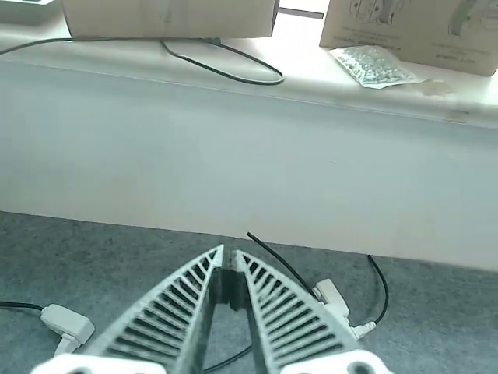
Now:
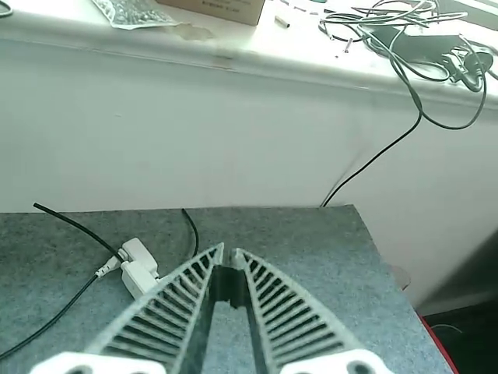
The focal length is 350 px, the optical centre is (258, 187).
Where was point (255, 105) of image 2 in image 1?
[477, 159]
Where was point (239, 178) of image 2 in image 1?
[437, 233]
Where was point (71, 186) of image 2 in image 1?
[275, 220]
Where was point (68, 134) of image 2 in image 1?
[286, 175]
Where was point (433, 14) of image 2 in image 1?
out of view
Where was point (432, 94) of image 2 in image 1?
out of view
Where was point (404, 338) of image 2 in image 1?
out of view
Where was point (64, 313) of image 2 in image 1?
hidden
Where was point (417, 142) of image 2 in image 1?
out of view
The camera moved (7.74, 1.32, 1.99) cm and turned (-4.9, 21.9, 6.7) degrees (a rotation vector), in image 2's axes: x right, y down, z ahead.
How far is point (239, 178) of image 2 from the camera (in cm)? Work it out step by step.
Same point in image 1: (437, 233)
Lens distortion: small
Without the rotation = (437, 233) rotated by (4.9, -21.9, -6.7) degrees = (291, 188)
Parallax in x = 291 - 239 = 52 px
Pixels from centre = 291 - 258 = 33 px
Depth = (focal length × move right - pixels from centre × move ahead) / parallax = (350 × 7.74 - 33 × 1.99) / 52 = (2709 - 65.67) / 52 = 2643.33 / 52 = 50.8 cm
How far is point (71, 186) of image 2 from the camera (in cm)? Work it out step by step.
Same point in image 1: (275, 220)
Lens distortion: small
Without the rotation = (275, 220) rotated by (4.9, -21.9, -6.7) degrees = (139, 197)
Parallax in x = 139 - 71 = 68 px
Pixels from centre = 139 - 258 = -119 px
Depth = (focal length × move right - pixels from centre × move ahead) / parallax = (350 × 7.74 - (-119) × 1.99) / 68 = (2709 - (-236.81)) / 68 = 2945.81 / 68 = 43.3 cm
